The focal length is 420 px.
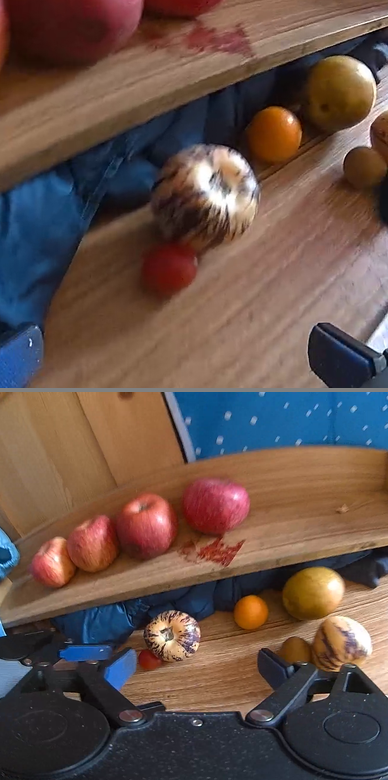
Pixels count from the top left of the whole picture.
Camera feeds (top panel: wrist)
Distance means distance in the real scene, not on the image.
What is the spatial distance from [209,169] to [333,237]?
9.1 cm

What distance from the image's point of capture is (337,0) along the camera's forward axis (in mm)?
306

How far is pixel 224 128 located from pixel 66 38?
11.6cm

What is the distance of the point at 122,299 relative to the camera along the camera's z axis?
0.19 metres

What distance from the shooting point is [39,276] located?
0.17 meters

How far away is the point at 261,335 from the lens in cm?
18.6

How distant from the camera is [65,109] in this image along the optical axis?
6.85 inches

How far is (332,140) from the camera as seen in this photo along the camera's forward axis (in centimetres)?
28.9

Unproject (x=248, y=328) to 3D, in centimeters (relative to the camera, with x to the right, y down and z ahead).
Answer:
(2.6, 6.2, 18.8)

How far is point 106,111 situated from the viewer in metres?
0.18

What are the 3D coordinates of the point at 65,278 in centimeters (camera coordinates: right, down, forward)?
(-6.2, 4.0, 19.4)

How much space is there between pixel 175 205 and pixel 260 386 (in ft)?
0.29

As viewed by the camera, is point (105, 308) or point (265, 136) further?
point (265, 136)

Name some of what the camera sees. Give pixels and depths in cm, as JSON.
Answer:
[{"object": "green-yellow round fruit", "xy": [340, 93], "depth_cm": 26.0}, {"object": "small brown fruit", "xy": [365, 167], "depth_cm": 24.8}, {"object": "striped round fruit", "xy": [205, 195], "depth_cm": 18.1}, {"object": "cherry tomato", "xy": [168, 267], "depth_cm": 18.8}]

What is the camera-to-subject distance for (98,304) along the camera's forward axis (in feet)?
0.61

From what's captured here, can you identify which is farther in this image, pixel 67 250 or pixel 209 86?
pixel 209 86

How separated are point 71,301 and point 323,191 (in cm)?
16.2

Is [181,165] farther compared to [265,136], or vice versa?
[265,136]
